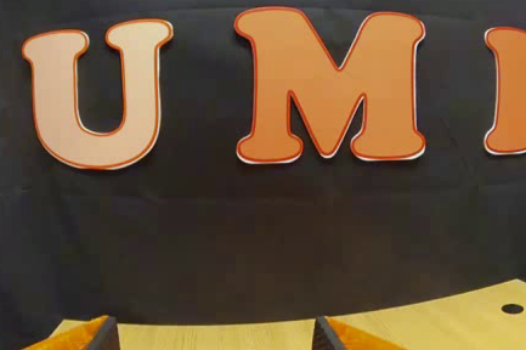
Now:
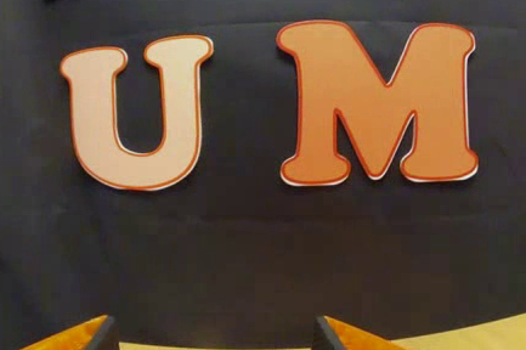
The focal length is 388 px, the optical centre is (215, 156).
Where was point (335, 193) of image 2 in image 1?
[289, 171]
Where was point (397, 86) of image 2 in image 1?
[349, 71]
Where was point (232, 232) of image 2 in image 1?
[190, 209]
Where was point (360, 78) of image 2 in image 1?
[313, 62]
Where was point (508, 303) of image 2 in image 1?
[459, 279]
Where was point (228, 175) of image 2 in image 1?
[186, 154]
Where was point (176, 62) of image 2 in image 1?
[137, 45]
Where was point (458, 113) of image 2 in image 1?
[406, 97]
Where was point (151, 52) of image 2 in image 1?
[112, 36]
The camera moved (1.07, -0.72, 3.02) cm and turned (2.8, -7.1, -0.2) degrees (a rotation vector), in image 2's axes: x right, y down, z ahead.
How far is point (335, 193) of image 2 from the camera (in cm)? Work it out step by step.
Match in image 1: (289, 171)
Lens distortion: too large to triangulate
Depth ~ 68.4 cm
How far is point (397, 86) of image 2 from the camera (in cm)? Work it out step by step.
Match in image 1: (349, 71)
Lens distortion: too large to triangulate
Depth ~ 65.1 cm
